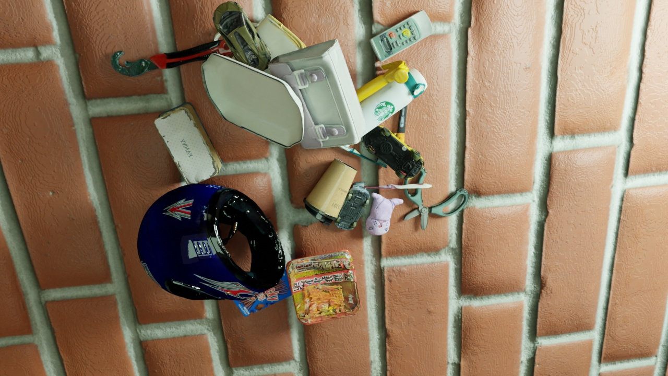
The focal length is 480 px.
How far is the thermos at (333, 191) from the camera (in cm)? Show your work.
Edge pixels: (351, 167), (314, 216)
Real size across the line of sight ~ 14.5 cm
Size in the image = sqrt((351 - 314)**2 + (216 - 167)**2) = 61 px
Distance from the camera = focal length * real size / size in the image = 480 * 14.5 / 61 = 114.1 cm
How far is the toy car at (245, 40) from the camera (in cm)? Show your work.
Edge pixels: (220, 4), (262, 70)
Real size across the line of sight ~ 16.0 cm
Size in the image = sqrt((262 - 220)**2 + (70 - 4)**2) = 78 px
Distance from the camera = focal length * real size / size in the image = 480 * 16.0 / 78 = 98.5 cm
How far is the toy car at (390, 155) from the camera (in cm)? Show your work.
Edge pixels: (369, 131), (418, 174)
Real size across the line of sight ~ 15.0 cm
Size in the image = sqrt((418 - 369)**2 + (174 - 131)**2) = 65 px
Distance from the camera = focal length * real size / size in the image = 480 * 15.0 / 65 = 110.8 cm
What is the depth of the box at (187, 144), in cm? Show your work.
Edge pixels: (169, 109), (207, 179)
Real size across the line of sight ~ 17.6 cm
Size in the image = sqrt((207 - 169)**2 + (179 - 109)**2) = 80 px
Distance from the camera = focal length * real size / size in the image = 480 * 17.6 / 80 = 105.6 cm
